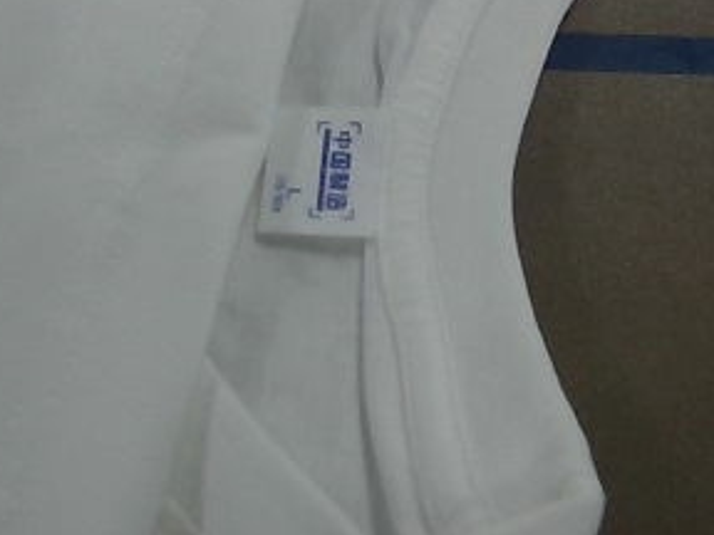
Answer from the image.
<question>Is the spot at pixel (422,395) farther from the camera than the spot at pixel (321,30), or is it the other way around?</question>
<answer>the spot at pixel (321,30)</answer>
<question>For this image, determine the depth of the spot at pixel (83,362).</question>
<answer>~221 mm</answer>
<question>If I'm looking through this camera, how far away is the spot at pixel (338,429)?</question>
<answer>~218 mm</answer>
<question>Can you tell how far the spot at pixel (226,211) is from the camera?</question>
<answer>~233 mm</answer>
<question>How far does the spot at pixel (226,211) sit from the spot at pixel (422,395)?</question>
<answer>~55 mm</answer>
<question>How far is the spot at pixel (509,303) from me, looking through this camera?</question>
<answer>~225 mm</answer>
<question>How far back from the lens is the spot at pixel (157,241)?</question>
<answer>~231 mm</answer>
<question>Measure how far the spot at pixel (338,429) and the spot at pixel (321,30) are from each other.</question>
<answer>~90 mm</answer>
